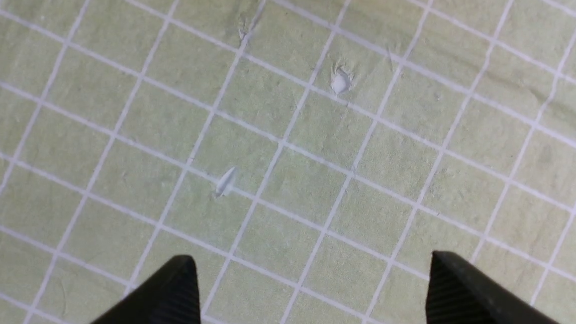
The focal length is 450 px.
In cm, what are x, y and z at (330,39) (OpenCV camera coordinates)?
(2.8, -7.9, 29.5)

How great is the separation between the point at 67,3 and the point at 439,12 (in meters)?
0.24

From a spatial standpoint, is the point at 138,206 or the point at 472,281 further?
the point at 138,206

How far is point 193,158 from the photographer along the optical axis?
29.2 cm

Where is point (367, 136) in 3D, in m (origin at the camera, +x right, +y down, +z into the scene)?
(0.052, -0.016, 0.296)

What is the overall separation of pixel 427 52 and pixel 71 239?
256mm

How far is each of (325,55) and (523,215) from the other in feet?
0.55

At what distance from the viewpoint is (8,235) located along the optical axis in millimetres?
286

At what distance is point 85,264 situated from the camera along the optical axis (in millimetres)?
288

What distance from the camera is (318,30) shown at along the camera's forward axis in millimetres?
295

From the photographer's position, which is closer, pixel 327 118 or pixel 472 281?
pixel 472 281

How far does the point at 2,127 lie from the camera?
28.6 cm

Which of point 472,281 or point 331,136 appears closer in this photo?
point 472,281

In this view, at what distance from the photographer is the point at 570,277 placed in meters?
0.30

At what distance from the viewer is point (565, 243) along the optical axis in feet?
0.99

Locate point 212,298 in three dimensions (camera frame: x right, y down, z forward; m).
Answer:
(-0.048, 0.087, 0.292)

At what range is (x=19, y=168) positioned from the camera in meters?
0.29

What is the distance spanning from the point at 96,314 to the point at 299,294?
0.420 ft

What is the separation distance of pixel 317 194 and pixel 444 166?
0.281 feet

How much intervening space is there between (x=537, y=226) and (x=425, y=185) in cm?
8.0

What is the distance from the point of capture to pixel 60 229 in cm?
28.8
